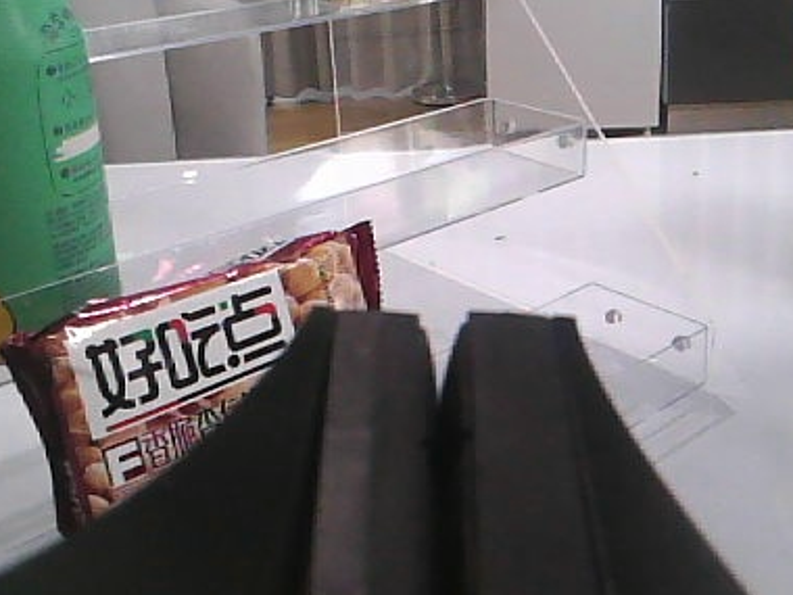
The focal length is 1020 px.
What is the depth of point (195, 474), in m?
0.079
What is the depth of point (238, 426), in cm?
8.7
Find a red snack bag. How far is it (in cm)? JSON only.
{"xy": [124, 381], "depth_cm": 34.2}
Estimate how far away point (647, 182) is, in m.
0.828
